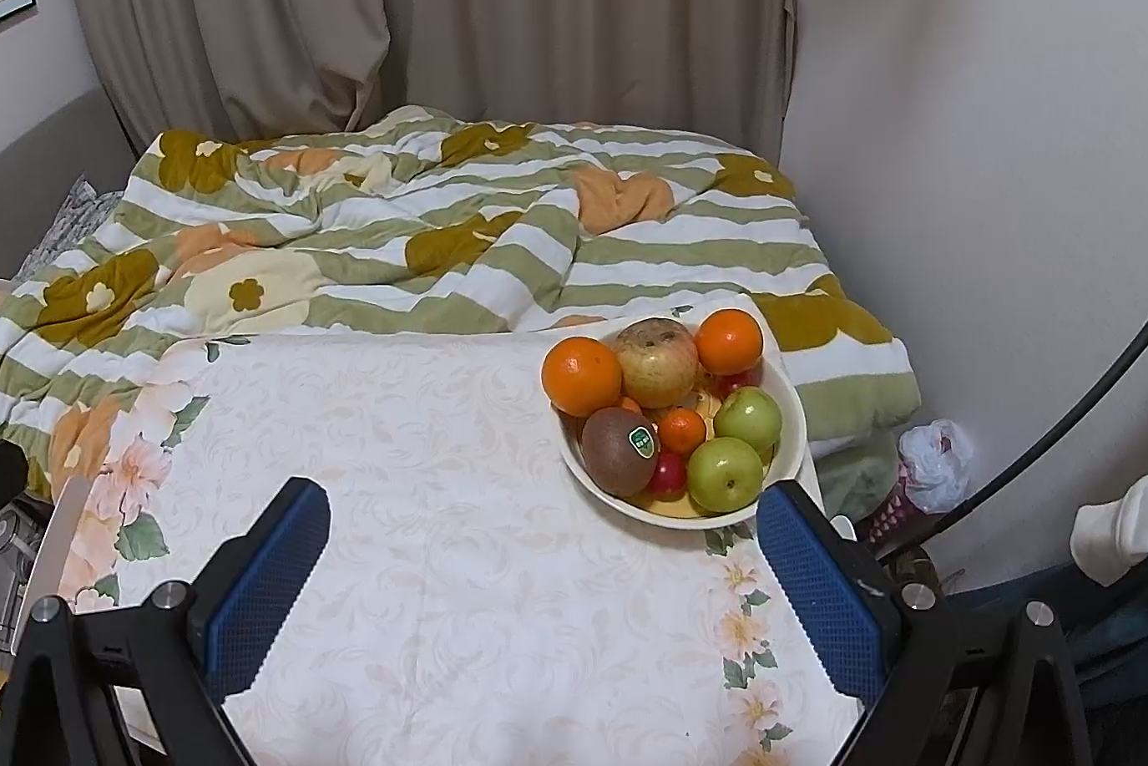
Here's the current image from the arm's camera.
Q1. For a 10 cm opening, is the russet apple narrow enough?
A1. Yes

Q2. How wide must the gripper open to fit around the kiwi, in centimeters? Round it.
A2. I'd put it at 6 cm.

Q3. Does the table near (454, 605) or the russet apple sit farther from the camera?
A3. The russet apple is deeper.

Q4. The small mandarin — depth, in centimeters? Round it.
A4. It's 36 cm away.

